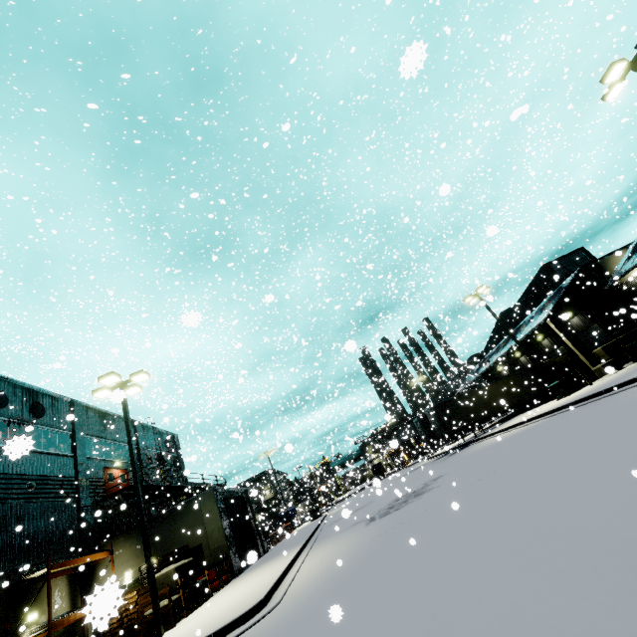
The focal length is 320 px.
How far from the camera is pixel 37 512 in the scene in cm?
1738

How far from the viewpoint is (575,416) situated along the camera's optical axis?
13.0 meters

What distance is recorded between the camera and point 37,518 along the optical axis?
1723 cm

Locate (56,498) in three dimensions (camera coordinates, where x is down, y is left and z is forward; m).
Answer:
(10.65, 15.54, 18.88)

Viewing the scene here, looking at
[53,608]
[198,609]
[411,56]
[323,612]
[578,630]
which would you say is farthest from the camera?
[53,608]

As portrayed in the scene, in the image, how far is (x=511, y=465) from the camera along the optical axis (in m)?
10.0

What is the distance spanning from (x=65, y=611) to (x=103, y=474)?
837 centimetres

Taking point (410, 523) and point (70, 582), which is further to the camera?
point (70, 582)

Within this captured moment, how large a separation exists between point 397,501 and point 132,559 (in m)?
15.9

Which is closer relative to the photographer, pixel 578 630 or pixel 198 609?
pixel 578 630

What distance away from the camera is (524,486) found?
694 cm

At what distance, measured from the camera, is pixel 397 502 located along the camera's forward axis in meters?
15.9

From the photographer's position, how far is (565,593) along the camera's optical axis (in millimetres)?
2850

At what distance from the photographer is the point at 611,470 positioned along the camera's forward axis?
17.0 feet

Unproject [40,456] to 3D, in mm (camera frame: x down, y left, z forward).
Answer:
(8237, 16623, 19031)

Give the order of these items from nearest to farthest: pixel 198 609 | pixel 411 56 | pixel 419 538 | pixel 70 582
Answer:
1. pixel 411 56
2. pixel 419 538
3. pixel 198 609
4. pixel 70 582

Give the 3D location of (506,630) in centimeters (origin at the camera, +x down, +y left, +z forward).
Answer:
(272, -163, 277)

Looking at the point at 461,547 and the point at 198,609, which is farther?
the point at 198,609

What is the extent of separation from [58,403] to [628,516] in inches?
1133

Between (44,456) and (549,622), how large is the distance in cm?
2560

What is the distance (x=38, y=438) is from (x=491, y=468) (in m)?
24.9

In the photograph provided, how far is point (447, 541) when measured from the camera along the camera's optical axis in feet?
19.5

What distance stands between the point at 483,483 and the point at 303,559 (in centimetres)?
807
